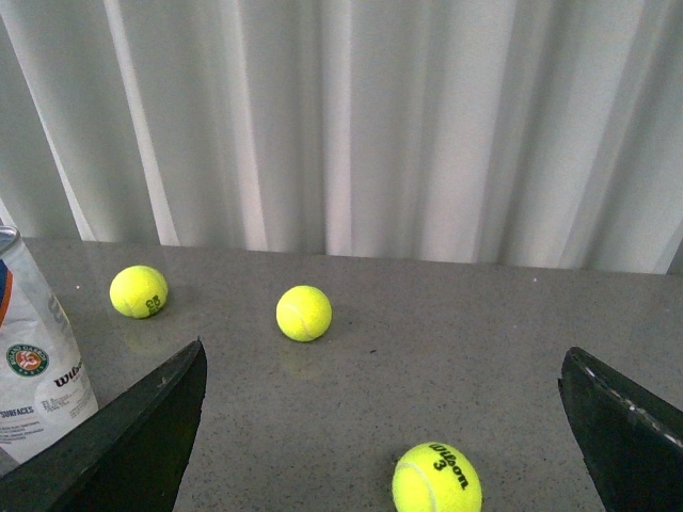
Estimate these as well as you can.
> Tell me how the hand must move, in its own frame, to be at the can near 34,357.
0.228 metres to the left, 0.141 metres down, 0.149 metres forward
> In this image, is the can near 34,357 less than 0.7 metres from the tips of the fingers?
yes
